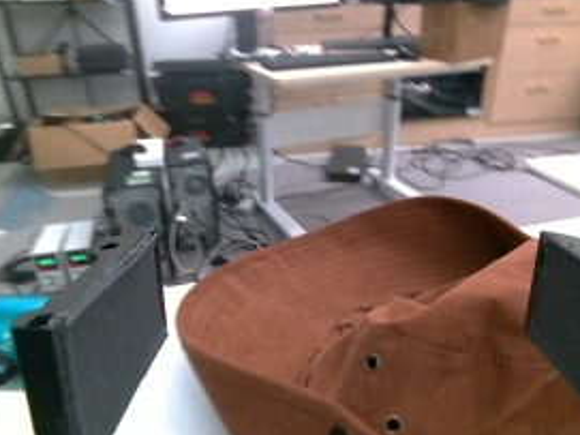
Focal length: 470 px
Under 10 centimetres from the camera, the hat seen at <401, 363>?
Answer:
No.
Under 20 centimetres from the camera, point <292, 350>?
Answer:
No.
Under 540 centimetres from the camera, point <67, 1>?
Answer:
Yes.
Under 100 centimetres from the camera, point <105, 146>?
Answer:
No.
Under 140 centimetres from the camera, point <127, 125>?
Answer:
No.
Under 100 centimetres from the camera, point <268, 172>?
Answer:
No.
